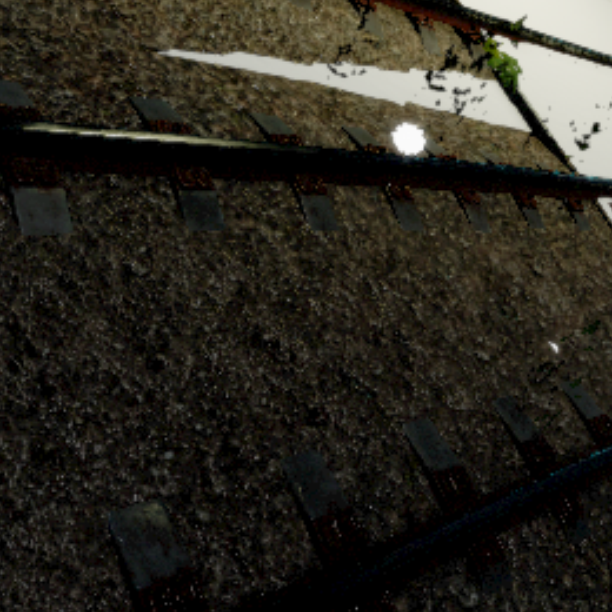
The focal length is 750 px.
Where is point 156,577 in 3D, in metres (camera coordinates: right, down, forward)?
(-0.45, 0.85, 2.72)

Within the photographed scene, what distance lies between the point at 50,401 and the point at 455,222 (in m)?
2.86

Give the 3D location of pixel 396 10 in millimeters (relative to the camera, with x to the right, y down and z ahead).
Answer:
(808, -2690, 6535)

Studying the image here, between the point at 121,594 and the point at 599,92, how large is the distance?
7384 mm

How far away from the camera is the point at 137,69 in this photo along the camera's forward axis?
428 cm

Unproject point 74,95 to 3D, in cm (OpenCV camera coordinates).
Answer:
(-111, -105, 386)

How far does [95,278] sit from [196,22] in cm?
230

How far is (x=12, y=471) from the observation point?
9.00ft

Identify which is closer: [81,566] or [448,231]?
[81,566]

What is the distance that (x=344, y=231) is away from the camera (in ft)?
14.0

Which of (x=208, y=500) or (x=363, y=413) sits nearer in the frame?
(x=208, y=500)

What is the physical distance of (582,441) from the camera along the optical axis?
431 centimetres

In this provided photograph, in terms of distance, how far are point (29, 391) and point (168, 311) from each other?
2.15 ft

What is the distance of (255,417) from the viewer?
331 centimetres

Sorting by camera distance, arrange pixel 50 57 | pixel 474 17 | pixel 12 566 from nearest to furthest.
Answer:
pixel 12 566, pixel 50 57, pixel 474 17

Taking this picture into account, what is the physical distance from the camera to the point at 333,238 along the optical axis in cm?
418

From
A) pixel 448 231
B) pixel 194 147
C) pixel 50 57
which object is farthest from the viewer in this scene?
pixel 448 231

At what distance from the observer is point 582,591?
3.64m

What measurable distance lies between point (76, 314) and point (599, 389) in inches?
126

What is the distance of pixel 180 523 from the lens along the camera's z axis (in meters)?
2.91

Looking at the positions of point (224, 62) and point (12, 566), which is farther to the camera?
point (224, 62)

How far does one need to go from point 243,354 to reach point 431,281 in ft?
4.74

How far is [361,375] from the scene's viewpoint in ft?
12.3
